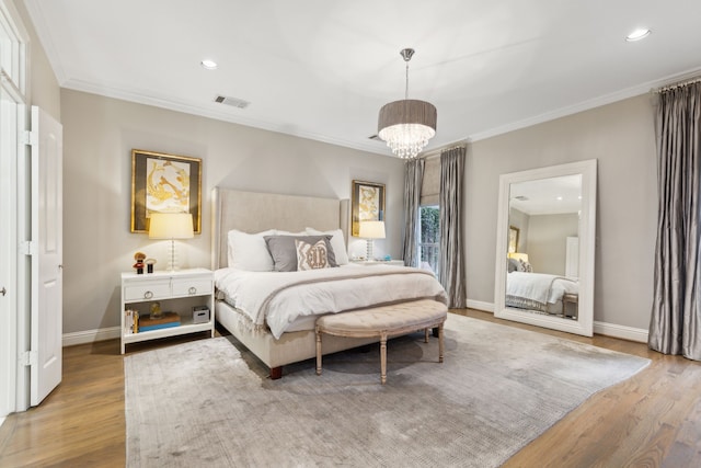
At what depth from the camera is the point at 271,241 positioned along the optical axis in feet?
12.7

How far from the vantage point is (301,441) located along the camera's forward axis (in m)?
1.76

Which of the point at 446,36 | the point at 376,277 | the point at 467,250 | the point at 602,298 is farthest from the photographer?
the point at 467,250

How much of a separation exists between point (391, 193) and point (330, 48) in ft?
11.4

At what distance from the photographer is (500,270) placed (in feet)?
15.1

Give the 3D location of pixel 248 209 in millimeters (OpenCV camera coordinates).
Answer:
(-1330, -313, 4238)

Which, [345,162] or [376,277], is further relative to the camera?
[345,162]

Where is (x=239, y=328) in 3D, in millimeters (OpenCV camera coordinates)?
(-1029, 872, 3020)

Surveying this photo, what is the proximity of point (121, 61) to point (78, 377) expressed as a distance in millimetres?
2700

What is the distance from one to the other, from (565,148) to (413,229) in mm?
2568

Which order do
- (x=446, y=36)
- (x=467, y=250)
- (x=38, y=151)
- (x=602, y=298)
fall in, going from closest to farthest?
(x=38, y=151), (x=446, y=36), (x=602, y=298), (x=467, y=250)

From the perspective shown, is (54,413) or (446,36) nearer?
(54,413)

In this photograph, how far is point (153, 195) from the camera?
3.66 m

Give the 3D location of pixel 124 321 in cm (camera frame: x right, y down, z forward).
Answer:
(-214, 83, 309)

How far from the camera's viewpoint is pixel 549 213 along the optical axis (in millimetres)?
4164

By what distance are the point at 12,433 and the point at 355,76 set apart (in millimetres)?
3550

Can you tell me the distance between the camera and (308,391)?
2312 millimetres

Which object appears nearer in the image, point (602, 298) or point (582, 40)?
point (582, 40)

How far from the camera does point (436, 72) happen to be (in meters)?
3.10

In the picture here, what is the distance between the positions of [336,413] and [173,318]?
2235 millimetres

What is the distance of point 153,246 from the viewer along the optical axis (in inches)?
145

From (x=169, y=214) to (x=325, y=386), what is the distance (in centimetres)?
244

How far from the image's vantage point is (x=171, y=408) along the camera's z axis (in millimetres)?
2086
